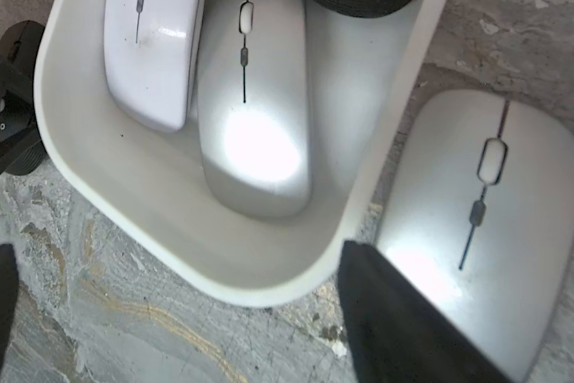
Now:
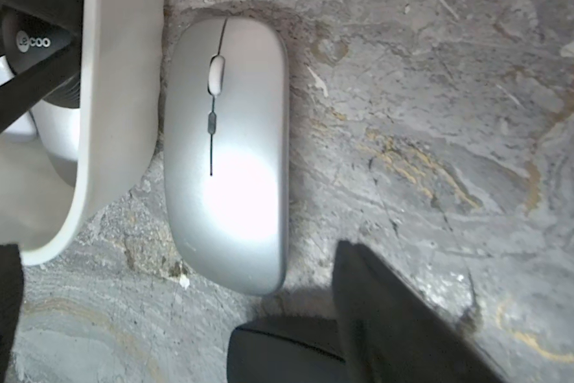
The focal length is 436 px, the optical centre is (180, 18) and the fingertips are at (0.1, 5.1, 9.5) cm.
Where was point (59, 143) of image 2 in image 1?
[221, 154]
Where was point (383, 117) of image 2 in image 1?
out of view
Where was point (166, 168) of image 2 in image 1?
[379, 234]
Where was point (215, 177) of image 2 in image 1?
[464, 272]
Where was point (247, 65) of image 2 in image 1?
[533, 163]
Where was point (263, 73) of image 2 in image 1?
[556, 179]
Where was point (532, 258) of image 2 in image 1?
out of view
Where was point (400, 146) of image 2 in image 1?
out of view
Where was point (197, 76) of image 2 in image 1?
[457, 152]
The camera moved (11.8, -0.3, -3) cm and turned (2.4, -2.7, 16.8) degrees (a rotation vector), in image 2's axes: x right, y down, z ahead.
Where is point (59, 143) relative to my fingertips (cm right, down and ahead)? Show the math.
Match in image 1: (221, 154)
Lens distortion: small
Corrected for the turn = (221, 154) rotated by (-2.4, 2.7, -16.8) degrees = (283, 154)
Disparity in x = 283 - 59 = 224 px
Pixels from centre = 283 - 180 = 103 px
Depth = (focal length * move right - pixels from centre * move ahead) / disparity = (436 * 11.8 - 103 * (-3)) / 224 = (5144.8 - (-309)) / 224 = 5453.8 / 224 = 24.3 cm
Right of the camera ≈ -6.8 cm
Down from the camera ≈ 6.5 cm
From the fingertips = (right, down, depth) - fingertips = (-6.8, 6.5, 24.3) - (0.1, 5.1, 9.5) = (-6.9, 1.4, 14.8) cm
Would closing now pinch that exact spot? no
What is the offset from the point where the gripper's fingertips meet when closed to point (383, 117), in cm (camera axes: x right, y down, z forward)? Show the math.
Match in image 1: out of view, so can't triangulate
Depth ≈ 16.7 cm
Right of the camera ≈ 7.8 cm
Down from the camera ≈ 3.5 cm
From the fingertips = (right, down, depth) - fingertips = (7.8, 3.5, 16.7) - (0.1, 5.1, 9.5) = (7.7, -1.6, 7.2) cm
Would closing now pinch that exact spot? no
